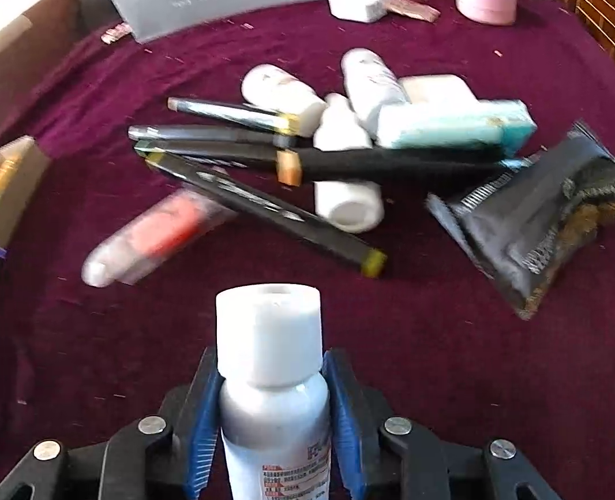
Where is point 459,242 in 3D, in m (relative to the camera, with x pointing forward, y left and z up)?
(0.155, -0.071, 0.004)

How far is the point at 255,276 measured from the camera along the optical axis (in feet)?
0.584

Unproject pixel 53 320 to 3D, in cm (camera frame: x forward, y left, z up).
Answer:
(18.8, 16.6, -4.5)

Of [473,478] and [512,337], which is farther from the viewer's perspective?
[512,337]

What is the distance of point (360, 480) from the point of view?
6.3 cm

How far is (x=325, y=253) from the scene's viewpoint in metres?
0.167

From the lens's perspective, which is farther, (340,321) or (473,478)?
(340,321)

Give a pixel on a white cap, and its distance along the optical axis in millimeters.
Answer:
(269, 338), 82 millimeters

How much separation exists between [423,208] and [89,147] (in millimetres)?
304

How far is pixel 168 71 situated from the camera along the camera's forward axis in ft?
1.106

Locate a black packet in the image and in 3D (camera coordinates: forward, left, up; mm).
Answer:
[544, 215], at (135, -109, 17)

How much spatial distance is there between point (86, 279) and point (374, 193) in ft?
0.607

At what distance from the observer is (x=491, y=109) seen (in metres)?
0.143

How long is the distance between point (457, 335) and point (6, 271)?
337 mm

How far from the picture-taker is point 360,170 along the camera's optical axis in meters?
0.154

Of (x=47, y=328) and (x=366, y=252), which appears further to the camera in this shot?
(x=47, y=328)

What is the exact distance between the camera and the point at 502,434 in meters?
0.116

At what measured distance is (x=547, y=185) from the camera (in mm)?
138

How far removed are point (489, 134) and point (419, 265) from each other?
72 mm
